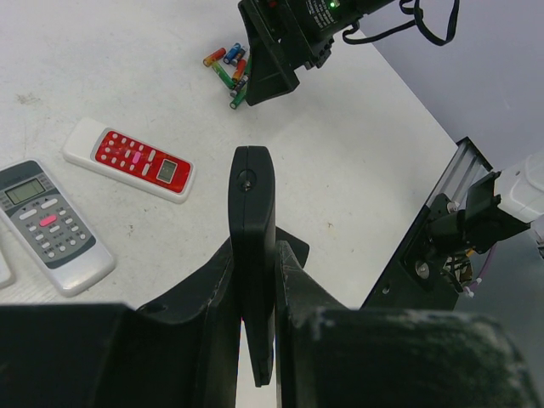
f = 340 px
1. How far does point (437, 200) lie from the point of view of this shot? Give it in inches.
23.4 in
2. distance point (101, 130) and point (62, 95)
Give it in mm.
64 mm
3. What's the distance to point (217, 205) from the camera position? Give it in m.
0.405 m
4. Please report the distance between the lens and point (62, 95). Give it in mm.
364 mm
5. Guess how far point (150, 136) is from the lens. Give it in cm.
39.6 cm
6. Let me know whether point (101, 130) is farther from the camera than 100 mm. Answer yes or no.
yes
